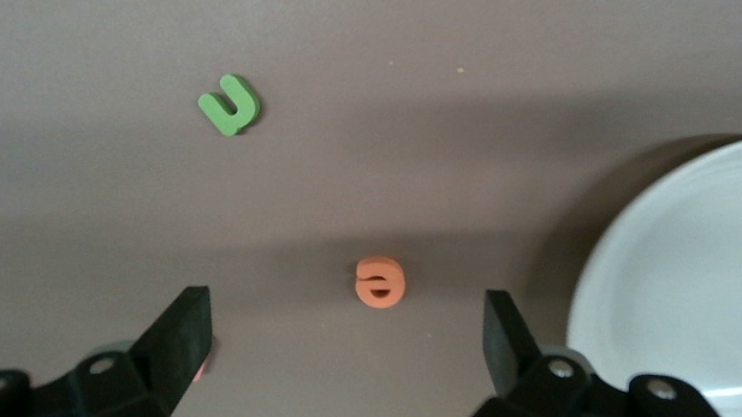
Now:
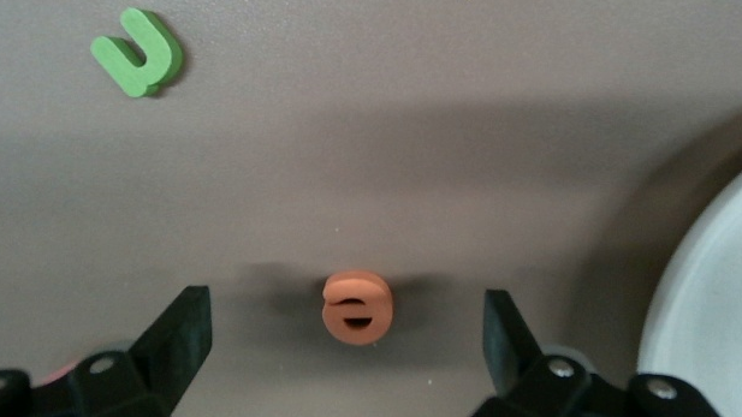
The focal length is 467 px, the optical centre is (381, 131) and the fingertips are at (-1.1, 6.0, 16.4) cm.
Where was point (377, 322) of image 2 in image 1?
[394, 292]
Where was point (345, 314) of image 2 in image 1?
[372, 286]
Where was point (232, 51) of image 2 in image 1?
[295, 101]
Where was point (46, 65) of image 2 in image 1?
[164, 112]
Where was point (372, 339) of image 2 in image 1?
[390, 304]
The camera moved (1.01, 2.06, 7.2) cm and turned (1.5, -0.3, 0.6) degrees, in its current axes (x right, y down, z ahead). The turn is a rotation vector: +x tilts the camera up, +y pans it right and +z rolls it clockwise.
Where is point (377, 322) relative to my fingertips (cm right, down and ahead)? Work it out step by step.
Match in image 1: (394, 292)
Lens distortion: small
With the camera's turn undone = (394, 292) rotated by (-1.5, 0.3, -0.6) degrees = (398, 306)
Disparity in x = 398 − 377 = 21 px
Pixels from centre = 398 − 381 = 17 px
Depth = (focal length × move right − pixels from centre × move ahead) ÷ disparity = (467 × 1.01 − 17 × 7.2) ÷ 21 = (471.67 − 122.4) ÷ 21 = 349.27 ÷ 21 = 16.6 cm
Right of the camera = (x − centre x) × depth ÷ focal length = (377 − 381) × 16.6 ÷ 467 = -0.1 cm
Down from the camera = (y − centre y) × depth ÷ focal length = (322 − 131) × 16.6 ÷ 467 = 6.8 cm
From the fingertips = (right, down, depth) − fingertips = (-0.1, 6.8, 16.6) − (-1.1, 6.0, 16.4) = (1.0, 0.8, 0.2) cm
Between the fingers? yes
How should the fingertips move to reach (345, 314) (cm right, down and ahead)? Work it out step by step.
Match in image 1: (372, 286)
Lens distortion: small
With the camera's turn undone = (372, 286) rotated by (-1.5, 0.3, -0.6) degrees = (376, 300)
Disparity in x = 376 − 345 = 31 px
Pixels from centre = 376 − 381 = -5 px
Depth = (focal length × move right − pixels from centre × move ahead) ÷ disparity = (467 × 1.01 − (-5) × 7.2) ÷ 31 = (471.67 − (-36)) ÷ 31 = 507.67 ÷ 31 = 16.4 cm
Right of the camera = (x − centre x) × depth ÷ focal length = (345 − 381) × 16.4 ÷ 467 = -1.3 cm
Down from the camera = (y − centre y) × depth ÷ focal length = (314 − 131) × 16.4 ÷ 467 = 6.4 cm
From the fingertips = (right, down, depth) − fingertips = (-1.3, 6.4, 16.4) − (-1.1, 6.0, 16.4) = (-0.2, 0.4, 0.0) cm
Between the fingers? yes
